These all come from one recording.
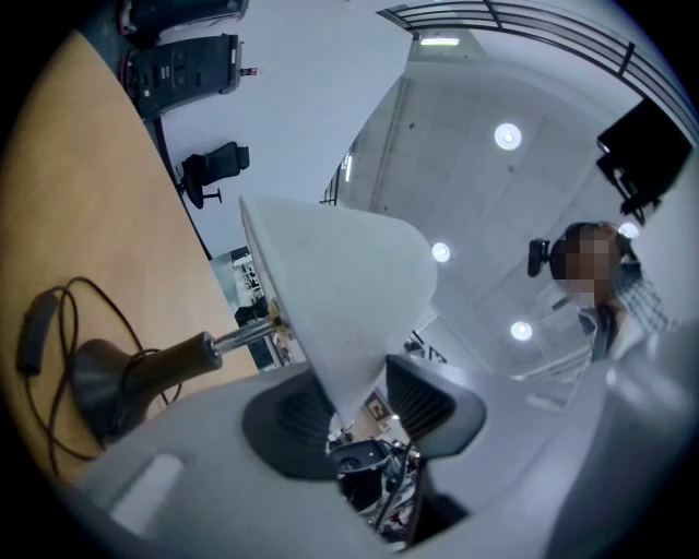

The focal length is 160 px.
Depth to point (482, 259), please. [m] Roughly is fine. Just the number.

3.8

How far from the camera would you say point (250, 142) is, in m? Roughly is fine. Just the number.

1.4

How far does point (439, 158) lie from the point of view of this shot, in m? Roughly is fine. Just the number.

3.7

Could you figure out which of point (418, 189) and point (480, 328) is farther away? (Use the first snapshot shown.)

point (418, 189)

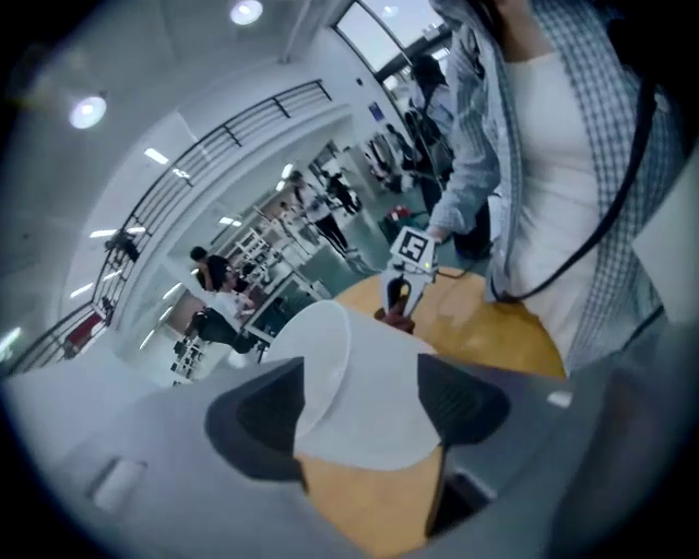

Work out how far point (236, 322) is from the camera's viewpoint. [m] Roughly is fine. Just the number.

1.5

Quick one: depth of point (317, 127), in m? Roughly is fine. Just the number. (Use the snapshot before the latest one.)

1.7

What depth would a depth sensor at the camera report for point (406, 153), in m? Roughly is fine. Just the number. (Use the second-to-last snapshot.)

4.4

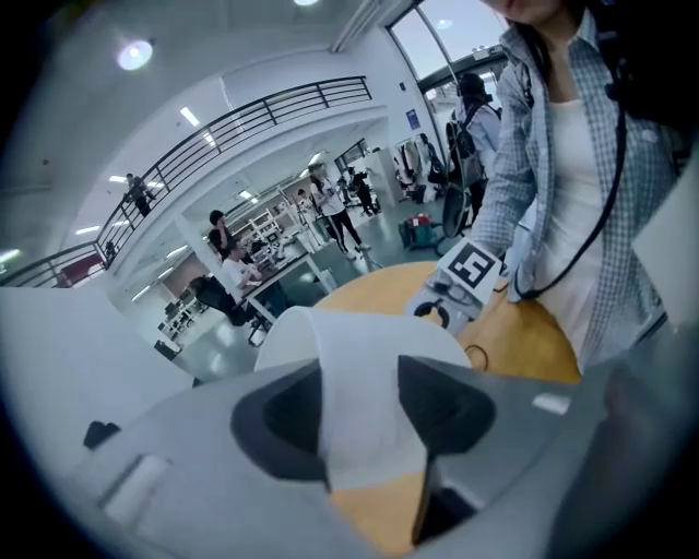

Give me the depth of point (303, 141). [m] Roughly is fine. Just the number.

2.8

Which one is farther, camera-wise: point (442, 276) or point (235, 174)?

point (235, 174)

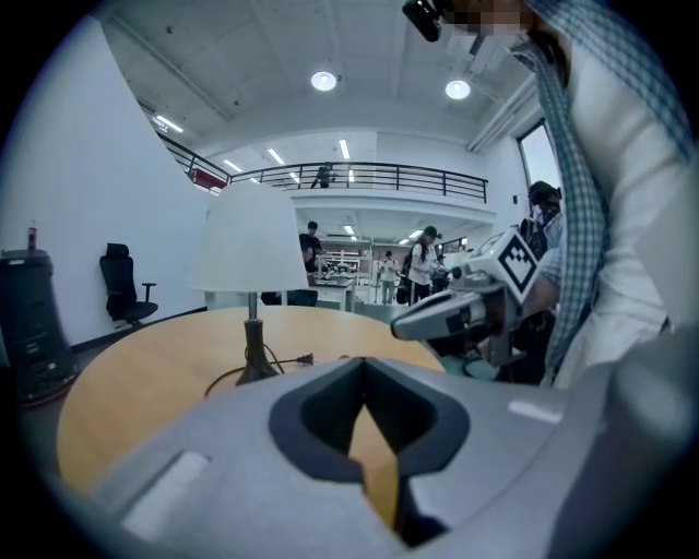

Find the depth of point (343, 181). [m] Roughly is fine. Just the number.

3.7

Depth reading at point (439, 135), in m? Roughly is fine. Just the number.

3.1

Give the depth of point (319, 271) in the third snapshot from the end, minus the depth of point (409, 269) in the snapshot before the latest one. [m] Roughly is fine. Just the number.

2.3

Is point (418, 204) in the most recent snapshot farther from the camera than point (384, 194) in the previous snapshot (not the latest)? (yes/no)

no

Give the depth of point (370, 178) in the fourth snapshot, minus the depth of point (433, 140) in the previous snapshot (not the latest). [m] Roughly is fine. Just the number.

1.1

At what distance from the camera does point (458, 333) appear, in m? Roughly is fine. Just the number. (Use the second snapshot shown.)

0.4

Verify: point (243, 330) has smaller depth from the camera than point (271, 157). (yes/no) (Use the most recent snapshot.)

yes

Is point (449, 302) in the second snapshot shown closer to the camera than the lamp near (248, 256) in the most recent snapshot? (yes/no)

no

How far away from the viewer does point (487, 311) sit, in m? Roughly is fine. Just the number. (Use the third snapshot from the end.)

0.4

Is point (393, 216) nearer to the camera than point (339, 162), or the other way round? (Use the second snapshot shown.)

point (393, 216)

